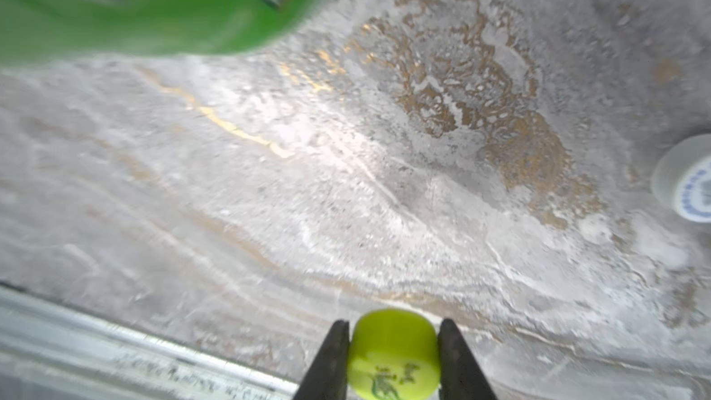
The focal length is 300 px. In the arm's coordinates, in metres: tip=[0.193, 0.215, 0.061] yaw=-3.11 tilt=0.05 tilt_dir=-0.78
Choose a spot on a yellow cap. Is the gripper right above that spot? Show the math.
Yellow cap: pixel (394, 358)
Going straight down, the gripper lands at: (398, 338)
Gap right in the picture ≈ -0.001 m
Gap up in the picture ≈ 0.007 m, after correcting for the viewing angle (in raw pixels, the point is below the landing spot)
Picture right, in the arm's axes = (cos(yaw), sin(yaw)) = (cos(-3.11), sin(-3.11)) = (-1.000, -0.032)
Picture up, in the arm's axes = (-sin(yaw), cos(yaw)) = (0.032, -1.000)
Move = gap right · picture right + gap up · picture up = -0.001 · (-1.000, -0.032) + 0.007 · (0.032, -1.000) = (0.001, -0.007) m
Target = tip + move = (0.193, 0.215) + (0.001, -0.007) = (0.194, 0.208) m
Length of the move = √(0.001² + (-0.007)²) = 0.007 m
Lined up (within 0.02 m)? 0.007 < 0.02, so yes
